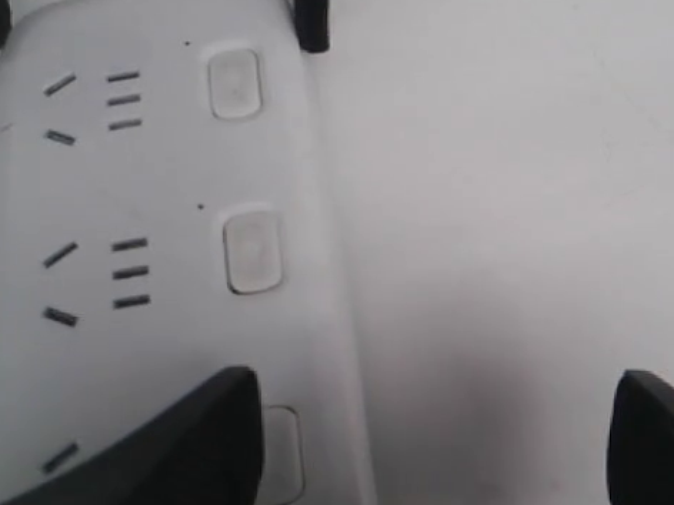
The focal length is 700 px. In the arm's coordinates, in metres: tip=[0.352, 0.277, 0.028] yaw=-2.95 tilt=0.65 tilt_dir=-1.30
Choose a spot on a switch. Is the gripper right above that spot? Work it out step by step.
Switch: at (236, 99)
Spot straight below the gripper: (440, 458)
Error right in the picture: about -0.046 m
Error up in the picture: about 0.076 m
Picture right, in the arm's axes = (cos(yaw), sin(yaw)) = (cos(-2.95), sin(-2.95)) = (-0.982, -0.190)
Picture up, in the arm's axes = (-sin(yaw), cos(yaw)) = (0.190, -0.982)
Move = error right * picture right + error up * picture up = -0.046 * (-0.982, -0.190) + 0.076 * (0.190, -0.982) = (0.060, -0.066) m
Target = tip + move = (0.352, 0.277) + (0.060, -0.066) = (0.412, 0.211) m
Distance to move = sqrt(0.060^2 + (-0.066)^2) = 0.089 m
Lined up (within 0.02 m)? 0.089 >= 0.02, so no
